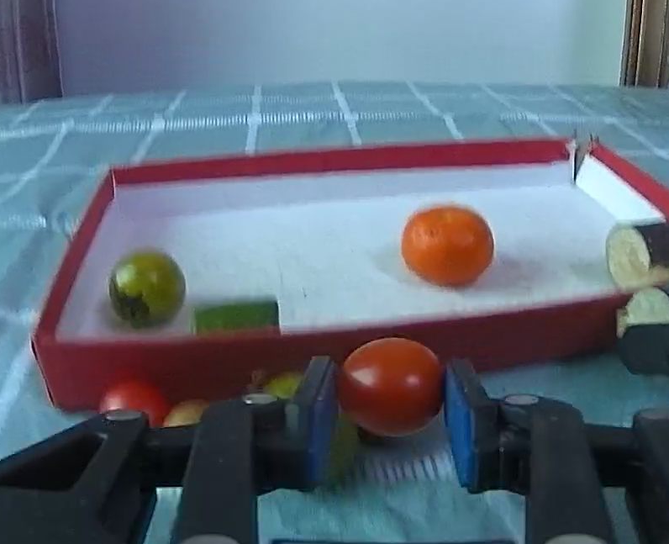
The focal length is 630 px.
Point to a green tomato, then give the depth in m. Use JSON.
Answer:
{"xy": [147, 287], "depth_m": 0.259}

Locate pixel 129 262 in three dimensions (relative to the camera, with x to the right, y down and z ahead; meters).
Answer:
(-0.090, -0.003, 0.264)

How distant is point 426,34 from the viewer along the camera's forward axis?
1.16 m

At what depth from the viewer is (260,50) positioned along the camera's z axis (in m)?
1.23

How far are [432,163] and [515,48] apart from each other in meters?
0.87

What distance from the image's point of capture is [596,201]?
39.2cm

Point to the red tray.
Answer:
(318, 343)

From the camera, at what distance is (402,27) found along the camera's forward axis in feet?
3.80

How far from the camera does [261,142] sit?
1.692ft

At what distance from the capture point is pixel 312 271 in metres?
0.32

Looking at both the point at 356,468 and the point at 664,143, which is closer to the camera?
the point at 356,468

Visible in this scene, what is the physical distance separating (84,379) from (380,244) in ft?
0.59

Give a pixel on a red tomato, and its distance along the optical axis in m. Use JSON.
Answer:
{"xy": [391, 386], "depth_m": 0.142}

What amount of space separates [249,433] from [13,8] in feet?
4.58

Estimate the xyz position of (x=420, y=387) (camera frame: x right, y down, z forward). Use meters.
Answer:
(0.019, 0.027, 0.142)

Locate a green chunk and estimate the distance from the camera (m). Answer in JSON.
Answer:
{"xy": [237, 316], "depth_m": 0.227}

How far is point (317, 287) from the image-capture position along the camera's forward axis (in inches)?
11.94

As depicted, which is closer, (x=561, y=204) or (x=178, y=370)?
(x=178, y=370)

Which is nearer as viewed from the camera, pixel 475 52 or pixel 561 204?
pixel 561 204

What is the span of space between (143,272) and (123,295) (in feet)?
0.04

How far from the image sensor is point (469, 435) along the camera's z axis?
10.5cm

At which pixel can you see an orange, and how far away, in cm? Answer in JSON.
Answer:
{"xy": [447, 245], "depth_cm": 29.0}
